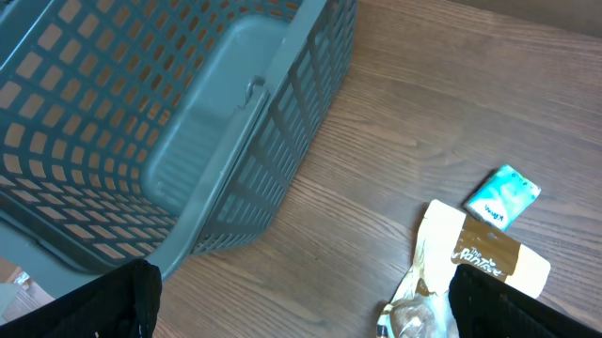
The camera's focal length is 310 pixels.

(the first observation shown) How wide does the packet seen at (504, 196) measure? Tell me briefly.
7.8 cm
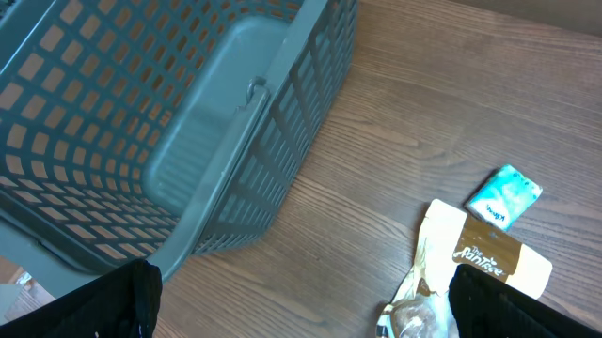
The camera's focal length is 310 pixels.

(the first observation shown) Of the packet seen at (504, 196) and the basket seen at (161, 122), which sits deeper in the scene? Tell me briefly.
Farther: the basket
